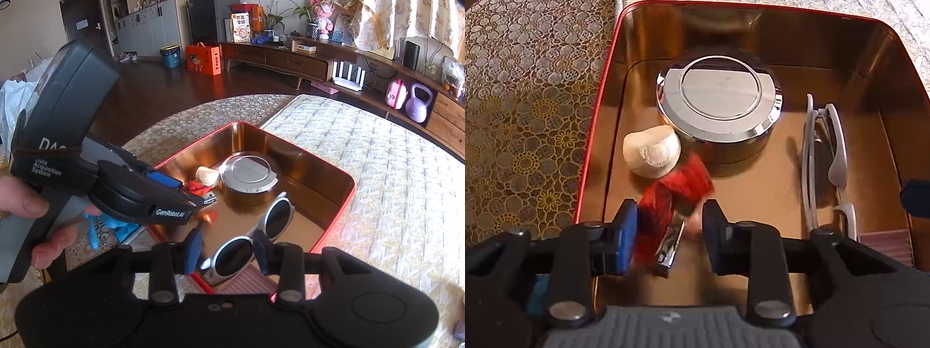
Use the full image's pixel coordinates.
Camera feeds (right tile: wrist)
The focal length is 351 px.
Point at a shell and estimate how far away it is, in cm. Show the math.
Position in the image: (652, 149)
Edges: (625, 161), (680, 146)
Size in pixels = sqrt((680 - 625)**2 + (161 - 146)**2) = 57 px
Physical size ~ 3.1 cm
Distance from the camera = focal length * physical size / size in pixels = 351 * 3.1 / 57 = 19.1 cm
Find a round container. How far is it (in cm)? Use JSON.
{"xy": [721, 98], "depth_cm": 20.1}
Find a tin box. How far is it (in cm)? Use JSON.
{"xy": [599, 112], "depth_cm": 16.4}
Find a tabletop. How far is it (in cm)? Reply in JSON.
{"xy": [487, 103], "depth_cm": 25.2}
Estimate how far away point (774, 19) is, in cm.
21.0
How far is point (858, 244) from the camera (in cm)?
8.3
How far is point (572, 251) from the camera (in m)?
0.09
